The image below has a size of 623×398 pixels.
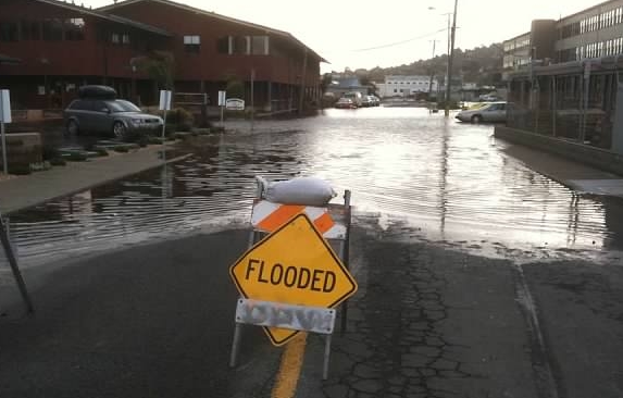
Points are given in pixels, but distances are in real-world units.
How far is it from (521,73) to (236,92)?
71.7ft

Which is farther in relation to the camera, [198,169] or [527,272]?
[198,169]

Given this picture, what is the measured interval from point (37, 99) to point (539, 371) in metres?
44.8

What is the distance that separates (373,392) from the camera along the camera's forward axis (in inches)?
167

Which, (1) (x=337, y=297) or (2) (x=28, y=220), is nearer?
(1) (x=337, y=297)

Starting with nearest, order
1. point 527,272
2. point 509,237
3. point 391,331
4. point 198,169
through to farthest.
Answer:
1. point 391,331
2. point 527,272
3. point 509,237
4. point 198,169

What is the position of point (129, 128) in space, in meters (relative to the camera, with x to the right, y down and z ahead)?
(-6.73, -2.60, 25.49)

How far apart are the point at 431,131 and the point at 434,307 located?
29.0 m

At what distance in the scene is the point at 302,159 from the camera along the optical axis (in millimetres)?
19365

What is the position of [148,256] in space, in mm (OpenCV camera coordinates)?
(-1833, 641, 7743)

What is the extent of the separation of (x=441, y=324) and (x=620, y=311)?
1.67 m

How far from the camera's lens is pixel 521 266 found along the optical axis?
7441 millimetres

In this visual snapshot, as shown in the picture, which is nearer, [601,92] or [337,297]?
[337,297]

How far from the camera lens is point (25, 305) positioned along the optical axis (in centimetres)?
577

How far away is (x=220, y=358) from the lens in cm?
472

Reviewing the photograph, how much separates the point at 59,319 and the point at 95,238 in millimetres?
3297

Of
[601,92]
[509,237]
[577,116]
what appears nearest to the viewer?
[509,237]

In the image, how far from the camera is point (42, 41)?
43079 mm

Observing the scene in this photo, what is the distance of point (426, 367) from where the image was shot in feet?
15.2

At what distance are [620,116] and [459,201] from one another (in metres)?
5.88

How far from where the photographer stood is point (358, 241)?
28.2 ft

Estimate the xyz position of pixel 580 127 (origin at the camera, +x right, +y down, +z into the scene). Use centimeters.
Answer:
(731, -194, 1897)

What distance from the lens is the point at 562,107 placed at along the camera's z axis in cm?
2222
